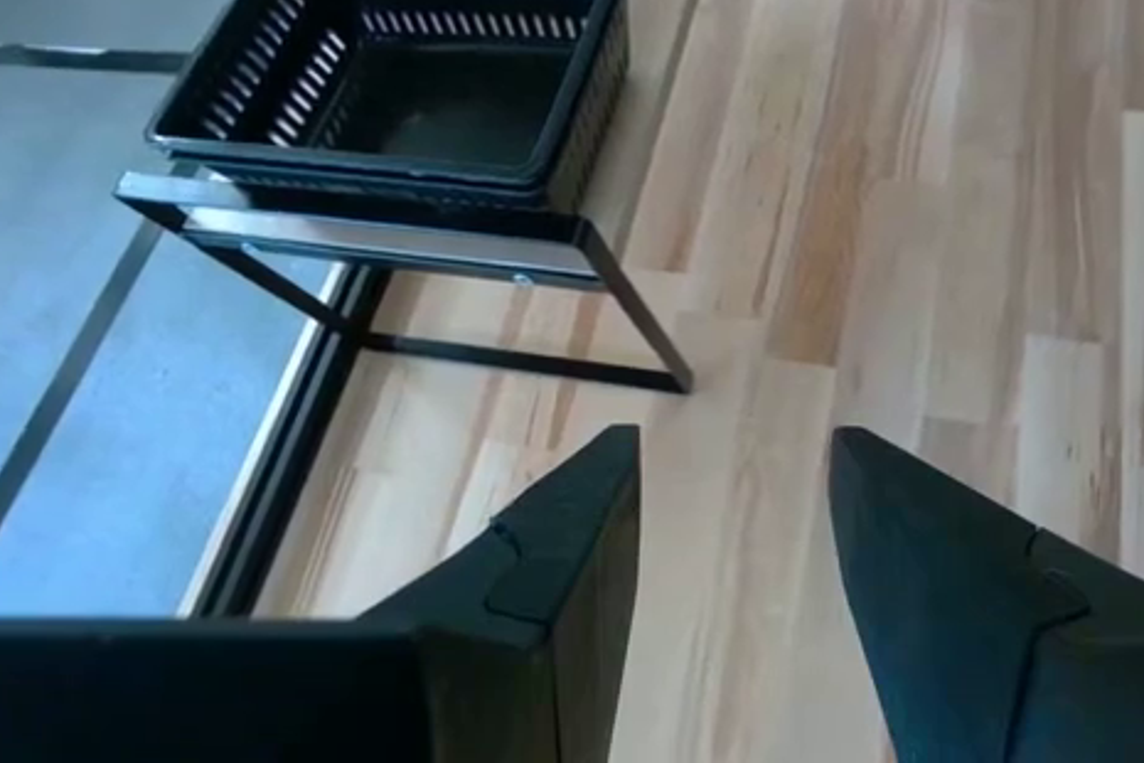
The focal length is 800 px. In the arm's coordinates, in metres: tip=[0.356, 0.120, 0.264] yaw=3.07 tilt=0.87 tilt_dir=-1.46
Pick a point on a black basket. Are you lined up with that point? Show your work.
Black basket: at (399, 47)
Going straight down, the gripper lands at: (840, 669)
Offset right in the picture: about -0.158 m
Offset up in the picture: about 0.240 m
Picture right, in the arm's axes = (cos(yaw), sin(yaw)) = (cos(3.07), sin(3.07)) = (-0.997, 0.072)
Picture up, in the arm's axes = (-sin(yaw), cos(yaw)) = (-0.072, -0.997)
Move = offset right * picture right + offset up * picture up = -0.158 * (-0.997, 0.072) + 0.240 * (-0.072, -0.997) = (0.140, -0.251) m
Target = tip + move = (0.356, 0.120) + (0.140, -0.251) = (0.496, -0.131) m
Distance to move = sqrt(0.140^2 + (-0.251)^2) = 0.287 m
Lined up (within 0.02 m)? 0.287 >= 0.02, so no
